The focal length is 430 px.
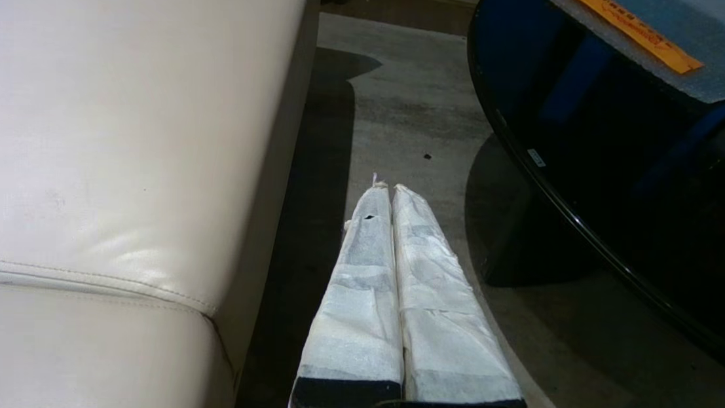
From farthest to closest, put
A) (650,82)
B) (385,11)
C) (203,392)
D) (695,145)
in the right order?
(385,11) > (650,82) > (695,145) > (203,392)

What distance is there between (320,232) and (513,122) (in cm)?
49.2

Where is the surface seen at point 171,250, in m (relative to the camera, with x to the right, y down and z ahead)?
(-0.151, 0.037, 0.328)

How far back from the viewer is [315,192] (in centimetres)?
94.1

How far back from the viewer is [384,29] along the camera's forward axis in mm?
1417

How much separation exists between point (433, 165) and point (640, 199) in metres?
0.62

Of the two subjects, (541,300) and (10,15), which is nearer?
(10,15)

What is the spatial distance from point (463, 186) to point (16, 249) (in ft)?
2.86

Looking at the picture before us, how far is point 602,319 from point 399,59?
898 mm

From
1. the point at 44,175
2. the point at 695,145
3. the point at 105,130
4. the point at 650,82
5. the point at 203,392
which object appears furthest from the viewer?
the point at 650,82

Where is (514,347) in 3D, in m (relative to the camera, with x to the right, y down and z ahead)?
(0.281, 0.268, 0.781)

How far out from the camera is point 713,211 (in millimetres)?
446

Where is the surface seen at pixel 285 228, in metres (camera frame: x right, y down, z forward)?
(-0.160, 0.051, 0.863)

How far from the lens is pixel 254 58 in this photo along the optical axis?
48.4cm

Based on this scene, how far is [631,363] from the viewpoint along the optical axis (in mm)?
800

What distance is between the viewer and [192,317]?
308mm

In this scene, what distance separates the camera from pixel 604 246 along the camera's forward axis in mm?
392

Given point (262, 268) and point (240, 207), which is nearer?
point (240, 207)

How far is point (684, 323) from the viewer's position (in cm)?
35.7

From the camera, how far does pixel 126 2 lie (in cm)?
50.1

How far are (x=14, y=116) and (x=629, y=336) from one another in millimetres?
1021

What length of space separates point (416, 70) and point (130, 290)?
114.0cm

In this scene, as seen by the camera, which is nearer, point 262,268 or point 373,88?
point 262,268
